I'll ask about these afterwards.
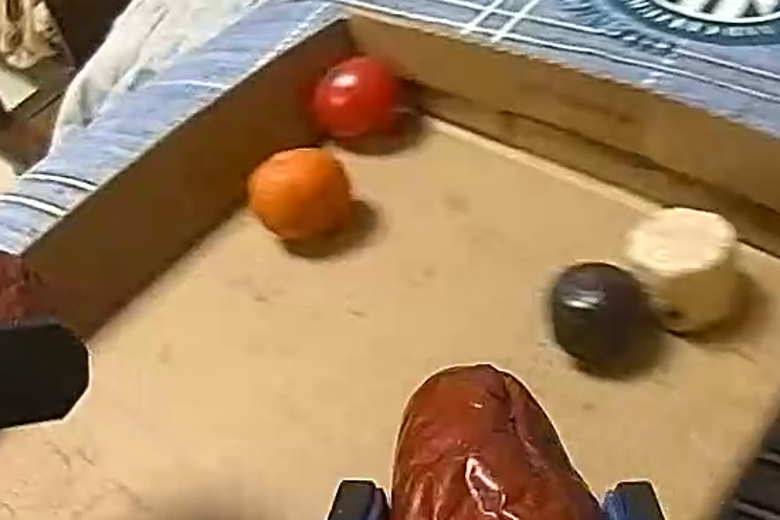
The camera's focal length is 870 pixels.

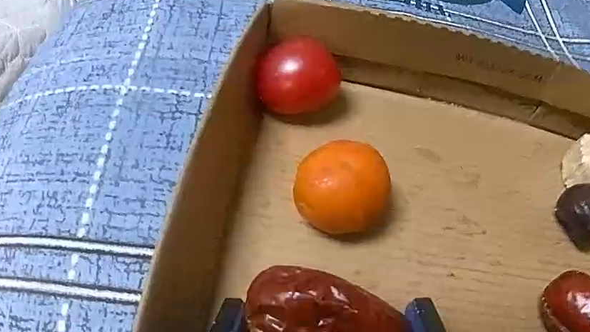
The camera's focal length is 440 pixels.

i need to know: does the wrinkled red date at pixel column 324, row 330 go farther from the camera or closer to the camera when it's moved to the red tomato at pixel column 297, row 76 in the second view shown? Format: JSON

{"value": "farther"}

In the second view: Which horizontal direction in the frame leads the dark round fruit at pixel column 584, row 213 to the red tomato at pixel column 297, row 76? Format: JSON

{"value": "left"}

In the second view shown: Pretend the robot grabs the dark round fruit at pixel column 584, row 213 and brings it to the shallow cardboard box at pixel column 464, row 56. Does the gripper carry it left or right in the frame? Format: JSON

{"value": "left"}

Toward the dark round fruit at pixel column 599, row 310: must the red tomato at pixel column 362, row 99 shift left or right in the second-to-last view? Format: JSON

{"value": "right"}

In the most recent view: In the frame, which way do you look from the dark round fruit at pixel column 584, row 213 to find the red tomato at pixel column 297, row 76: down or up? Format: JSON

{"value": "up"}

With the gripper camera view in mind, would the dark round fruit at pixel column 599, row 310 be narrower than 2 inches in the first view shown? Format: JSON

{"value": true}

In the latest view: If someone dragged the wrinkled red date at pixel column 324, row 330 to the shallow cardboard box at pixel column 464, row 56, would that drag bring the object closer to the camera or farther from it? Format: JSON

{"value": "farther"}

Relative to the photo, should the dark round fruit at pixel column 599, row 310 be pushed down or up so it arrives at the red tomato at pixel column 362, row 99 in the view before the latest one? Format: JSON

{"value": "up"}

